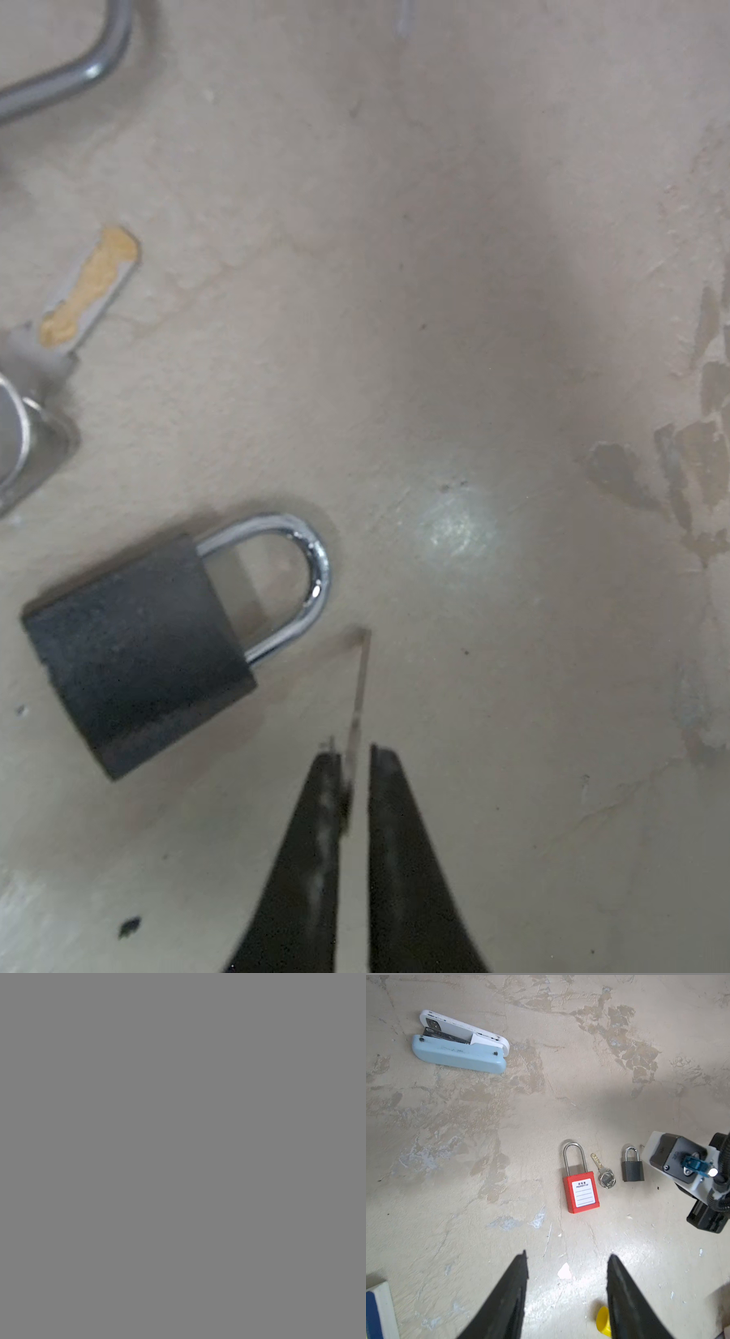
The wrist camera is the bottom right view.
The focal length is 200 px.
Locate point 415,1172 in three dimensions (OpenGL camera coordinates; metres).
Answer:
(-0.148, -0.016, -0.248)

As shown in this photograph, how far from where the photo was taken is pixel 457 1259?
0.241m

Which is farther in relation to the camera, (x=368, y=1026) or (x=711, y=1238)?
(x=711, y=1238)

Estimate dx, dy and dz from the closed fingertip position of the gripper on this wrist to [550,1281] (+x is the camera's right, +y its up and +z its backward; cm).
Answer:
(-0.4, -9.5, -16.1)

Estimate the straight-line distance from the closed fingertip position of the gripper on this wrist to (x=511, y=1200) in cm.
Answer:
17.6

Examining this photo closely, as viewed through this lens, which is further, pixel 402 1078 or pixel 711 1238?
pixel 711 1238

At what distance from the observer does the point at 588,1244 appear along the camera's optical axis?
272 mm

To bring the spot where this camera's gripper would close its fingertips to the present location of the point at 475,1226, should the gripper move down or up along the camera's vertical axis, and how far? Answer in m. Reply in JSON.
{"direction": "down", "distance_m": 0.027}

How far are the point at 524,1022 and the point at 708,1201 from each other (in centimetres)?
32.1

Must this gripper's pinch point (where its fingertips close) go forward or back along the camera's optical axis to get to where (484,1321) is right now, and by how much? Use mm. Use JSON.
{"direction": "back", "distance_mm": 32}

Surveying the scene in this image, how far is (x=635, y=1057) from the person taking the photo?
1.126ft

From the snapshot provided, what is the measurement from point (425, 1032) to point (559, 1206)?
0.257 metres

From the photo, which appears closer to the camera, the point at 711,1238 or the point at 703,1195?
the point at 703,1195

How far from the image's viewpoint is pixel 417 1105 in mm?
260

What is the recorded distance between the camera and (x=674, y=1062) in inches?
14.26

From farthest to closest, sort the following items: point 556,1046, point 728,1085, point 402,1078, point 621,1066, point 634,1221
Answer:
point 728,1085, point 621,1066, point 556,1046, point 634,1221, point 402,1078

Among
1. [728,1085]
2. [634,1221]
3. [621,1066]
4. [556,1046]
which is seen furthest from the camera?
[728,1085]

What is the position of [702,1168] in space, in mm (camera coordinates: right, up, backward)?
(128, -9, -158)

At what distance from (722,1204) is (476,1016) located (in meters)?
0.367

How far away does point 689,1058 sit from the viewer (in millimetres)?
373

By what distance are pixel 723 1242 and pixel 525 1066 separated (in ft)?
1.365

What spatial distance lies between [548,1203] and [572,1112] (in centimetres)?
12.7

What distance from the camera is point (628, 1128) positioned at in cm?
31.6

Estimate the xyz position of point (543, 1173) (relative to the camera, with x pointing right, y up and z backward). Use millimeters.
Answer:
(-5, -21, -276)

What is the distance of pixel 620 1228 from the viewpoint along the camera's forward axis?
285 mm

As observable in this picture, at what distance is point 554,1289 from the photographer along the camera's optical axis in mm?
256

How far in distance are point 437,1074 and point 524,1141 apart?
0.133 meters
